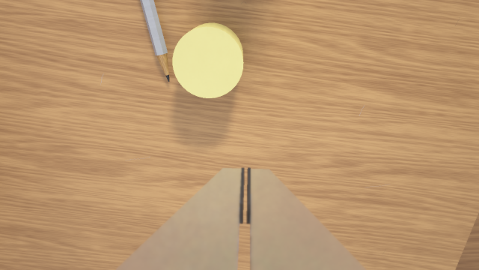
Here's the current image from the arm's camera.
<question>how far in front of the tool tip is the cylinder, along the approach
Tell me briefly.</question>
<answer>Something like 75 mm.</answer>
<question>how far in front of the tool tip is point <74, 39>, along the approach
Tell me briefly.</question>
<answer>Something like 105 mm.</answer>
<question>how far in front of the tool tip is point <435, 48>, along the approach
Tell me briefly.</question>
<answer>Something like 110 mm.</answer>
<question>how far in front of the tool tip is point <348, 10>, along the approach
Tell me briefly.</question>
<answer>Something like 108 mm.</answer>
